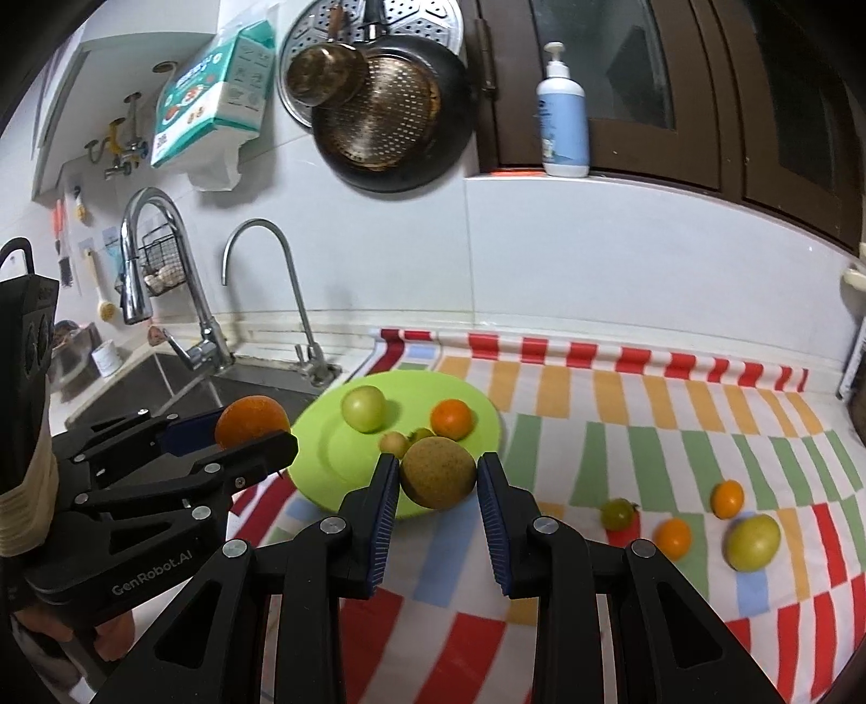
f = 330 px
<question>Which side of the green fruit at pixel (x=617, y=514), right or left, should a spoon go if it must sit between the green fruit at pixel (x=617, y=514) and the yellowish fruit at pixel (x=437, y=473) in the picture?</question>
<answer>left</answer>
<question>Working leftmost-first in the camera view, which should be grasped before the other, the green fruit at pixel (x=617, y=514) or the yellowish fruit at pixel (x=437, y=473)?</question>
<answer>the yellowish fruit</answer>
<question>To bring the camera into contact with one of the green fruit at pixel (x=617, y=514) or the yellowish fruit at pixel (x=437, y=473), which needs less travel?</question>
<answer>the yellowish fruit</answer>
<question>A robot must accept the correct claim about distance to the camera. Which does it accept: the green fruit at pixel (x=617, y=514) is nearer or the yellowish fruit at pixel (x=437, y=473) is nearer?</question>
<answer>the yellowish fruit is nearer</answer>
